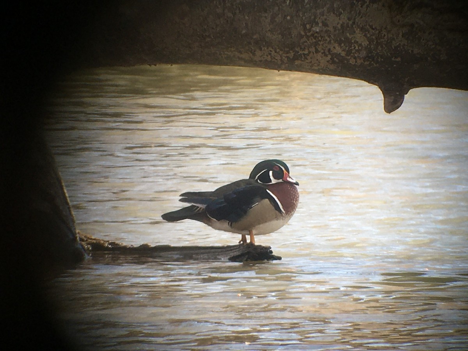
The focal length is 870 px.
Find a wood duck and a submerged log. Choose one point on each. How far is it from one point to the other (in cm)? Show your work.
Wood duck: at (245, 202), depth ≈ 234.8 cm
Submerged log: at (177, 251), depth ≈ 241.7 cm
Offset across the image ≈ 23.4 cm
Depth offset = 241.7 − 234.8 = 6.9 cm
Straight-line distance = √(offset across the image² + depth offset²) = √(23.4² + 6.9²) = 24.4 cm
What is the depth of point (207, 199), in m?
2.40
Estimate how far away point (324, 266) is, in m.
2.35
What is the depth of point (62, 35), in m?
1.75
